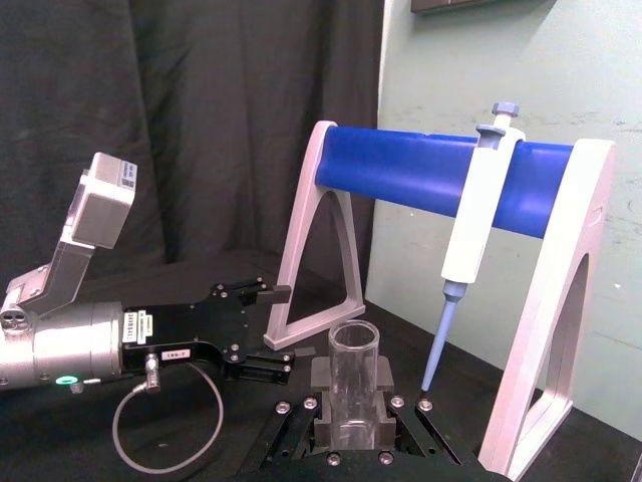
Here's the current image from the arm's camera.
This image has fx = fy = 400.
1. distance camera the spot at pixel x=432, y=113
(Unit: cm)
Approximately 82.4 cm.
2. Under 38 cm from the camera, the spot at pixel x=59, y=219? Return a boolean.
False
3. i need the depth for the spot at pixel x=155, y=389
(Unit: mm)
Approximately 288 mm.
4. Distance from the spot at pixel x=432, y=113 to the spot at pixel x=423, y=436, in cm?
Approximately 80.0 cm.
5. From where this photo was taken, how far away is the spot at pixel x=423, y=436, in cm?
Approximately 12.3 cm.
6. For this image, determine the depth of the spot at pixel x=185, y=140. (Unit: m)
Approximately 0.732 m.
